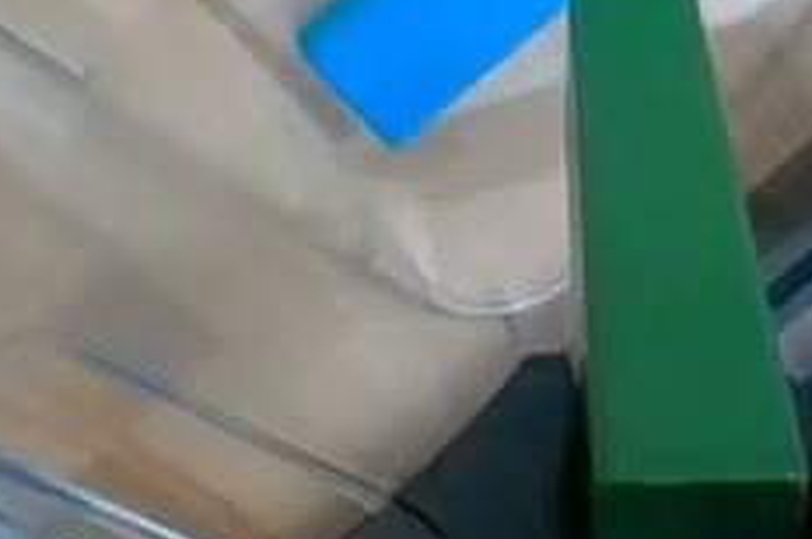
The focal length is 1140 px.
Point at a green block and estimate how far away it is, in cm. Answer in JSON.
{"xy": [691, 414], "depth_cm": 7.9}
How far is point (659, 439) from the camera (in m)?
0.08
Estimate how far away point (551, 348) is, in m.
0.24
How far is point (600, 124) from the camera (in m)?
0.11
